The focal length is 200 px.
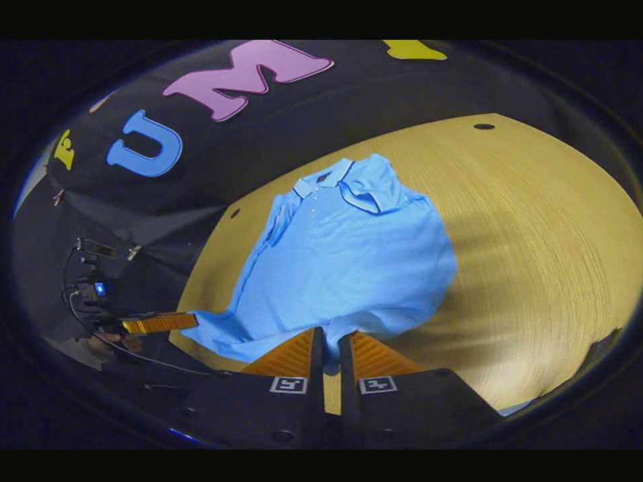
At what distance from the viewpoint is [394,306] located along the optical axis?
21.2 cm

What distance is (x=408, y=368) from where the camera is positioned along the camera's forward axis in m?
0.07

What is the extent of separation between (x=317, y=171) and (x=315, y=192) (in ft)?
0.45

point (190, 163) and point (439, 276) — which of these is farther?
point (190, 163)

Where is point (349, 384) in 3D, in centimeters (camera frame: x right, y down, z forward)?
(1.2, 7.1, 6.6)

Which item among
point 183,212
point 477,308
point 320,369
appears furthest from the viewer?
point 183,212

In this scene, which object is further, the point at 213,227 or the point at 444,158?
the point at 213,227

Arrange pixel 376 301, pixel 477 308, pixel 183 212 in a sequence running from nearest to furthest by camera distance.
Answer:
pixel 477 308, pixel 376 301, pixel 183 212

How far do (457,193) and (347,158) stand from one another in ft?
1.12

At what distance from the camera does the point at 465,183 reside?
25.2 cm

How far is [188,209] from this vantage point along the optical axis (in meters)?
0.70

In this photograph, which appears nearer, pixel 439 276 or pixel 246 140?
pixel 439 276

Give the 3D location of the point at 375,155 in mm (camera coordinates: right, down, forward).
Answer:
(123, -231, 424)

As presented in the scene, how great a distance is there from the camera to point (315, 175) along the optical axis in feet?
1.70

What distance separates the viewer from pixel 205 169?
62.3cm

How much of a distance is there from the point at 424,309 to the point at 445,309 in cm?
2.5

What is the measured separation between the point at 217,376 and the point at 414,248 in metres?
0.26

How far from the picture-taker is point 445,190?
0.27 meters

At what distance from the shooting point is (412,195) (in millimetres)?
297

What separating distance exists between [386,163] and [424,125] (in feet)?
0.94

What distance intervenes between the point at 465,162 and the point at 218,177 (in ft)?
2.57

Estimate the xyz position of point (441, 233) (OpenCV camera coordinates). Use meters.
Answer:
(0.159, -0.015, 0.236)

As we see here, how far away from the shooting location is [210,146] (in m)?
0.52
